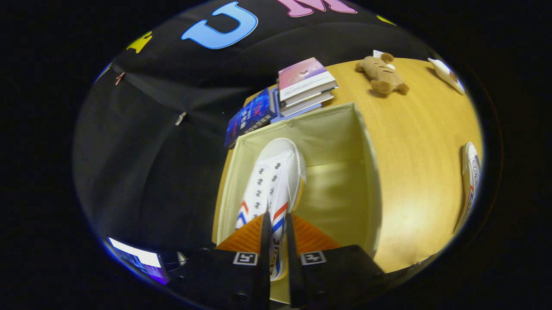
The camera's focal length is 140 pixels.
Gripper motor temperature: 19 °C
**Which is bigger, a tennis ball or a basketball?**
A basketball

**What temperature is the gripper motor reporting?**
The gripper motor is reporting 19 °C.

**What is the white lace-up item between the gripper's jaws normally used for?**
It is a shoe, worn to protect and cover the foot while walking.

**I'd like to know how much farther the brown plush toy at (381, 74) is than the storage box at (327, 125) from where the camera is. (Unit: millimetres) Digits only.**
57

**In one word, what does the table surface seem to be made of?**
Wood

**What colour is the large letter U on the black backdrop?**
Light blue

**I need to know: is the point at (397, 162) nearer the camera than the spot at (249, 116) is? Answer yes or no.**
Yes.

